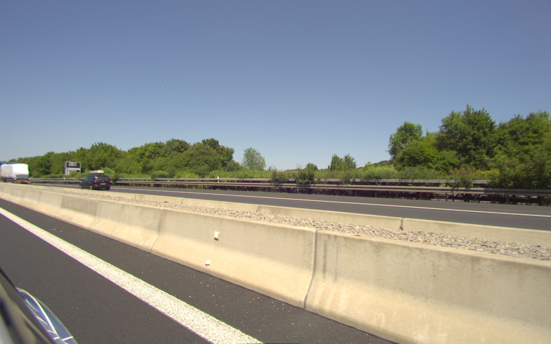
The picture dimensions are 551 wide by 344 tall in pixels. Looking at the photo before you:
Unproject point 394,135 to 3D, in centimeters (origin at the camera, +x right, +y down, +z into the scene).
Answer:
(2150, -610, 5010)

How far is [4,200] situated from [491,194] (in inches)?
1090

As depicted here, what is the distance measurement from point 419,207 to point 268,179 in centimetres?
1437

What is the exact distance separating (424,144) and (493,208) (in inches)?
1211

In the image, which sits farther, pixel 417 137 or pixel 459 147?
pixel 417 137

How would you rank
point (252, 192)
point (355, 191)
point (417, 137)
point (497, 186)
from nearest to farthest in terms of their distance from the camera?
point (497, 186)
point (355, 191)
point (252, 192)
point (417, 137)

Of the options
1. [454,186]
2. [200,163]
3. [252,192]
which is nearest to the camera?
[454,186]

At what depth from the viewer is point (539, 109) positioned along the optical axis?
4101 centimetres

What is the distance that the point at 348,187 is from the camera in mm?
19503

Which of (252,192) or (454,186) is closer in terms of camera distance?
(454,186)

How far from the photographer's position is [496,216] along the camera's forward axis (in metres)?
10.0

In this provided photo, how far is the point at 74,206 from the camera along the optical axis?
902cm

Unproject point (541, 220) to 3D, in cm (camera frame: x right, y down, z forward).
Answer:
(865, 155, 915)

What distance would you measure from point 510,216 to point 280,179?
1543 cm

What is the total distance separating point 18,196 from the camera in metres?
15.3

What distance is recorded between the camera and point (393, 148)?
49288 mm

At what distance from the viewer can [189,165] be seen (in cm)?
7477

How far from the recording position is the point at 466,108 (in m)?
38.2

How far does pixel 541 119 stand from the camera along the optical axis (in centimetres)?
3443

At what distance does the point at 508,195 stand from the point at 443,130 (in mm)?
27505

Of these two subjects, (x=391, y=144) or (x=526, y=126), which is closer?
(x=526, y=126)

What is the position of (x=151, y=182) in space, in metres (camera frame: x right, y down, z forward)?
(-17.11, 1.55, 40.78)

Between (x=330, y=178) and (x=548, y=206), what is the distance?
11455 mm
